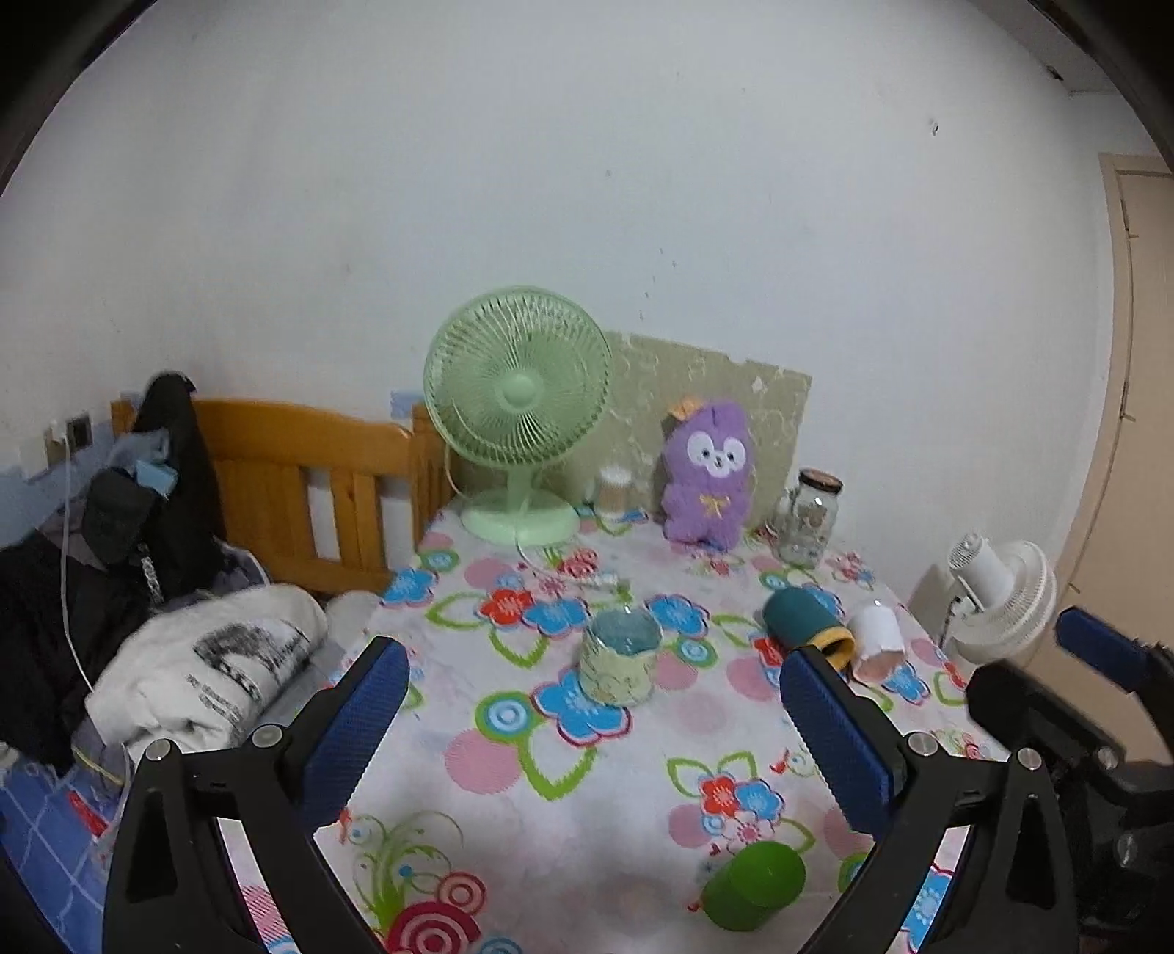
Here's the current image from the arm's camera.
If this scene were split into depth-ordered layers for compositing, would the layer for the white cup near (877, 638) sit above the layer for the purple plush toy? yes
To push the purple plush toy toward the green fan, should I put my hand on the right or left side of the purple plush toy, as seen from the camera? right
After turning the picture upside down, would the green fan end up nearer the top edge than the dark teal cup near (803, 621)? no
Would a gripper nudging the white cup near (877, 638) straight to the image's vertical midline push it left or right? left
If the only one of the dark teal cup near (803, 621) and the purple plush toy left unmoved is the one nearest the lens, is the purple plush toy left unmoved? no
